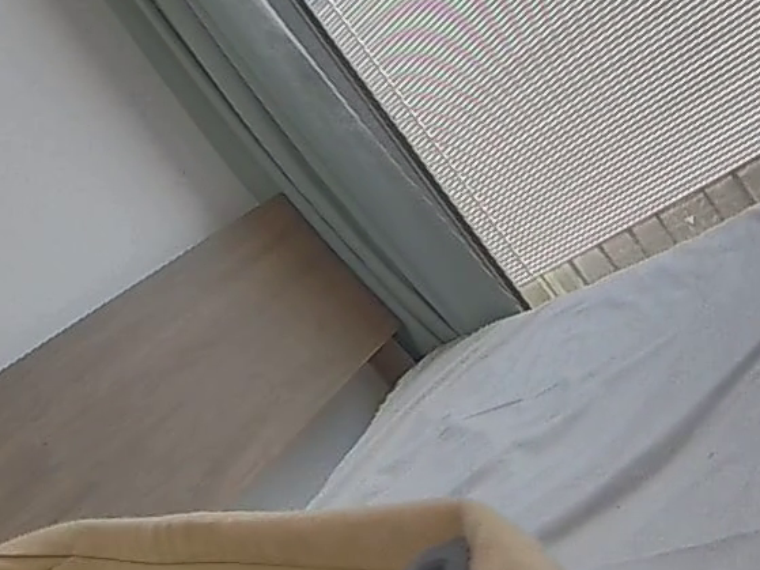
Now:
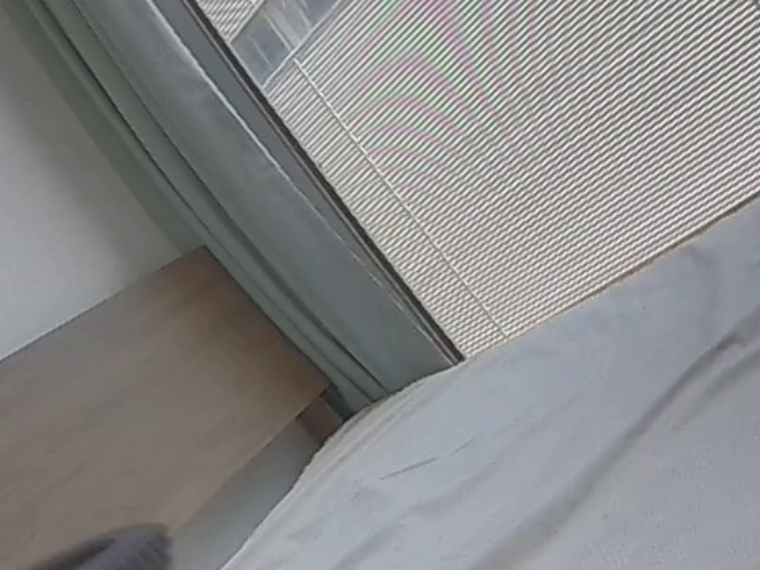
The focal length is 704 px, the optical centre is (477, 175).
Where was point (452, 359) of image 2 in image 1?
[517, 301]
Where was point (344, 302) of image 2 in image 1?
[421, 250]
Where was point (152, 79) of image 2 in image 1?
[237, 35]
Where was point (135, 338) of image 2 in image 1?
[222, 282]
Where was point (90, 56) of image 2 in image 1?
[172, 10]
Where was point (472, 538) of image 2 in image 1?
[580, 471]
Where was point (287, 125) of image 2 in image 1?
[357, 73]
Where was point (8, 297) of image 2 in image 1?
[100, 244]
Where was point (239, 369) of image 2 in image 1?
[319, 311]
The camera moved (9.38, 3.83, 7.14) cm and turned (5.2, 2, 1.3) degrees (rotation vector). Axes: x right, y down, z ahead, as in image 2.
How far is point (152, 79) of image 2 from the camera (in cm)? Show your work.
Match in image 1: (237, 35)
Lens distortion: too large to triangulate
Depth by eye ≈ 126.4 cm
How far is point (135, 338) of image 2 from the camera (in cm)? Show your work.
Match in image 1: (222, 282)
Lens distortion: too large to triangulate
Depth by eye ≈ 117.7 cm
